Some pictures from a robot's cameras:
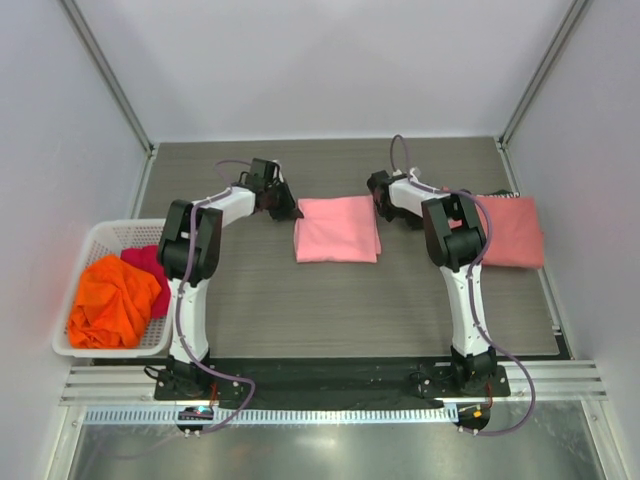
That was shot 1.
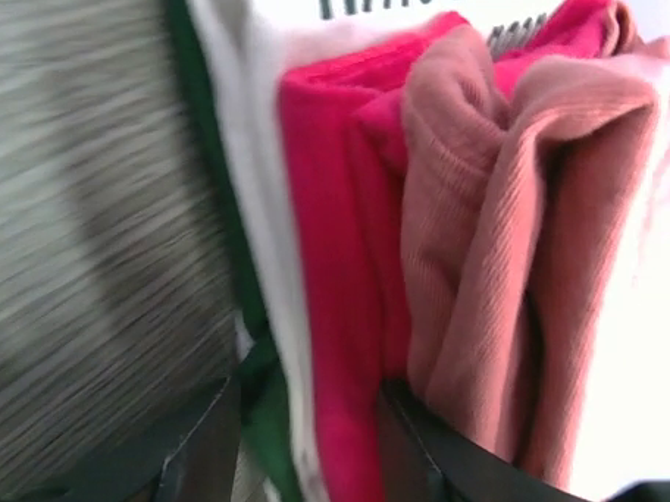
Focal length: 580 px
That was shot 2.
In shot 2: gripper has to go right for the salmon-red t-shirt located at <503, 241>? yes
